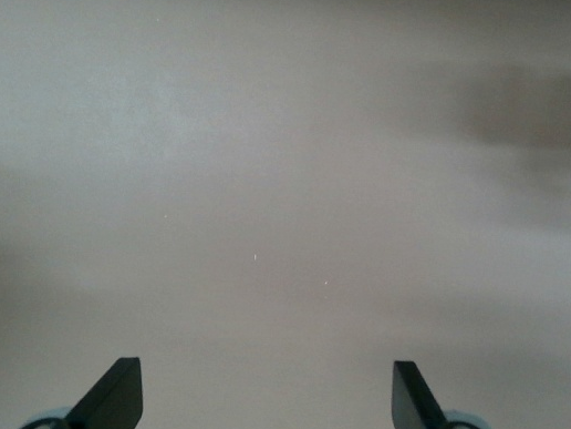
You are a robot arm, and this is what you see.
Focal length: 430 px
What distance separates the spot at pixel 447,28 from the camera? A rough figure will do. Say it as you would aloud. Fifty-two centimetres.
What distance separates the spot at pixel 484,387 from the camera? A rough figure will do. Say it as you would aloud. Fifty-four centimetres.
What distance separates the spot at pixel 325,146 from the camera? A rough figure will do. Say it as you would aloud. Fifty-four centimetres.
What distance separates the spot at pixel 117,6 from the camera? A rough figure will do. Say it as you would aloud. Fifty-five centimetres.
